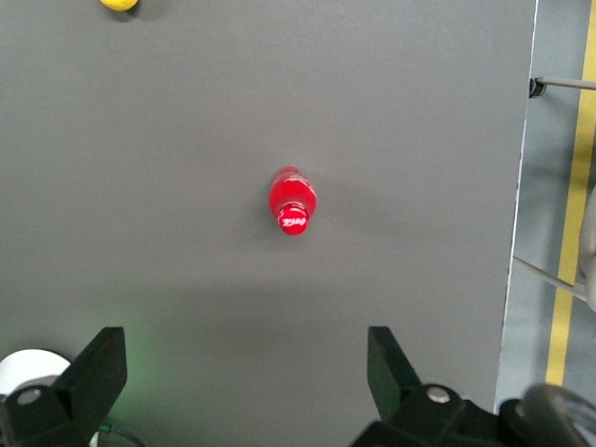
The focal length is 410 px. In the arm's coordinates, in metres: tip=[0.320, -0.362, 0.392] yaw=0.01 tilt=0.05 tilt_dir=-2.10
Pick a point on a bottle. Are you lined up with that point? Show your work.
Bottle: pixel (292, 201)
Where the gripper would land: (267, 196)
Error right in the image ≈ 0.025 m
Error up in the image ≈ 0.003 m
Image right, in the arm's axes = (cos(yaw), sin(yaw)) = (cos(0.01), sin(0.01)) = (1.000, 0.010)
Image up, in the arm's axes = (-sin(yaw), cos(yaw)) = (-0.010, 1.000)
Move = error right · image right + error up · image up = 0.025 · (1.000, 0.010) + 0.003 · (-0.010, 1.000) = (0.025, 0.003) m
Goal = tip + move = (0.320, -0.362) + (0.025, 0.003) = (0.345, -0.359) m
Length of the move = √(0.025² + 0.003²) = 0.025 m
Lined up (within 0.02 m)? 0.025 ≥ 0.02, so no
